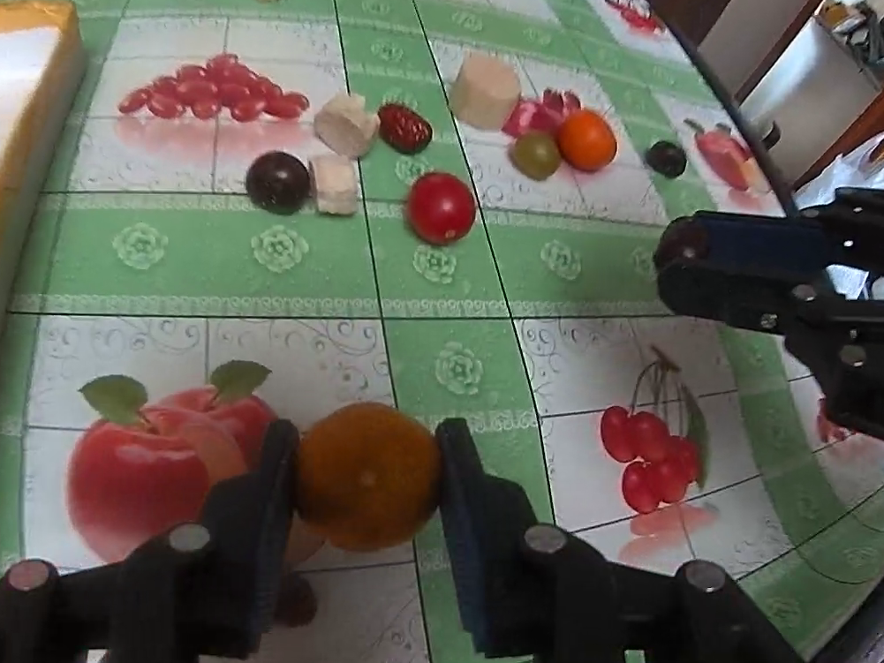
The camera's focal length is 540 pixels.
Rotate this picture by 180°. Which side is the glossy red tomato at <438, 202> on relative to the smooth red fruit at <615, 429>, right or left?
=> Right.
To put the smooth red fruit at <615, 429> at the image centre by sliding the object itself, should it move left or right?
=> Left.
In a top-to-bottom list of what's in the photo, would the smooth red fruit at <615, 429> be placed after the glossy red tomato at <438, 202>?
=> Yes.
